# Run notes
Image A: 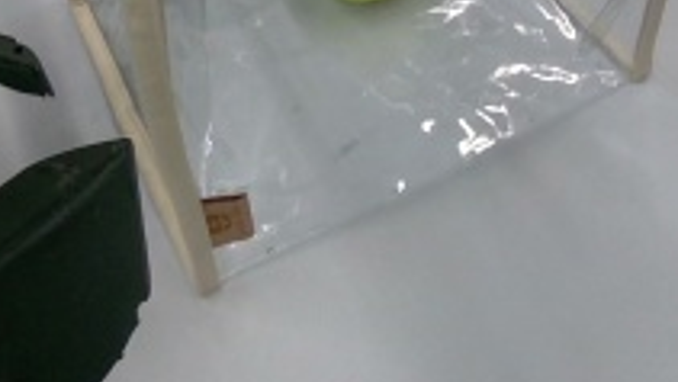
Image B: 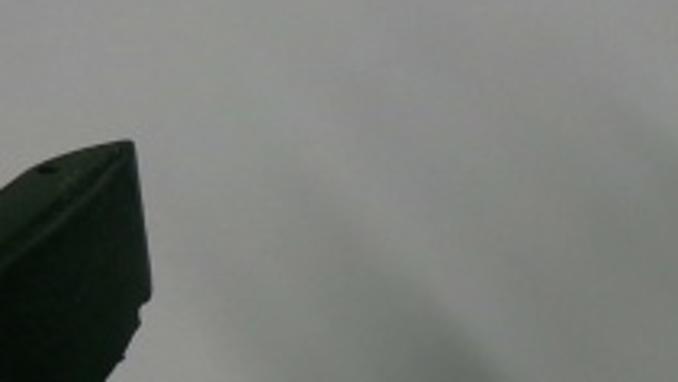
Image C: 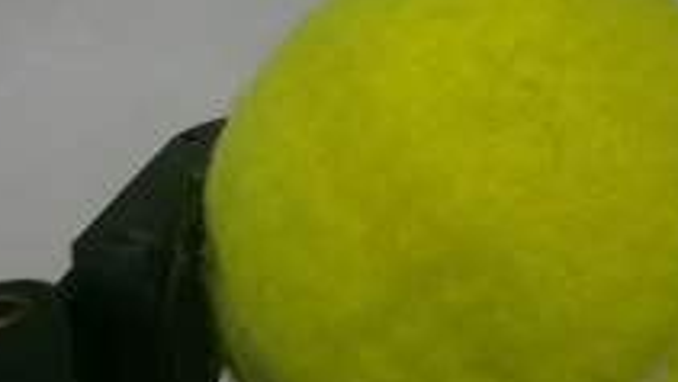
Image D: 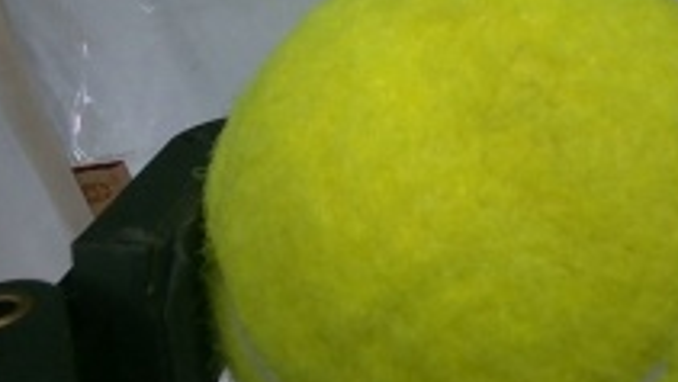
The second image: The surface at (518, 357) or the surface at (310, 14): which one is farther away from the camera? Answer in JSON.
{"estimate": "surface at (310, 14)"}
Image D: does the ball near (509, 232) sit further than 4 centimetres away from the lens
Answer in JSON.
{"estimate": true}
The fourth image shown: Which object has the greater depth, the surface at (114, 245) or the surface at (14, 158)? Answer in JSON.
{"estimate": "surface at (14, 158)"}
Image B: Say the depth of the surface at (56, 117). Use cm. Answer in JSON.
{"estimate_cm": 20.4}
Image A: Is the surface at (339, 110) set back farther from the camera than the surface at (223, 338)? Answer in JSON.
{"estimate": true}
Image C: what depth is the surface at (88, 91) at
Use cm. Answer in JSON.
{"estimate_cm": 23.6}
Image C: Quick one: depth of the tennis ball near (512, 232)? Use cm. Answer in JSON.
{"estimate_cm": 5.7}
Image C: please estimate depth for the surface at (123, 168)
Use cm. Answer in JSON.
{"estimate_cm": 22.8}
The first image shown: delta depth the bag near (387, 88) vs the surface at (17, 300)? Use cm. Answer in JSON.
{"estimate_cm": 29.9}
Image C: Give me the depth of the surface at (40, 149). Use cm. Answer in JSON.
{"estimate_cm": 23.3}
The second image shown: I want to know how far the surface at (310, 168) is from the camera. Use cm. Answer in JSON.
{"estimate_cm": 18.8}
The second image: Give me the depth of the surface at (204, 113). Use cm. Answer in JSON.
{"estimate_cm": 19.8}
